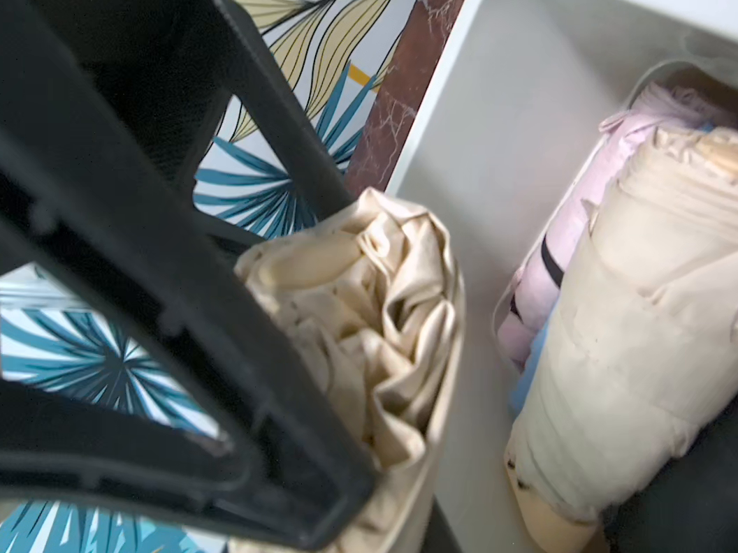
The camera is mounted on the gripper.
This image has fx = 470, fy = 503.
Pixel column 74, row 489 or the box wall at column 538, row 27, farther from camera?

The box wall at column 538, row 27

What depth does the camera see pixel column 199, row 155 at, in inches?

4.2 in

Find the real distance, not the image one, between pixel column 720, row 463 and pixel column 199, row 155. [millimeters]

176 mm

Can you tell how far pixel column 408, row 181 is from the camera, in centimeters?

24.1 cm

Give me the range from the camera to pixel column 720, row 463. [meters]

0.159 m

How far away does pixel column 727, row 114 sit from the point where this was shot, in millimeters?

207 mm

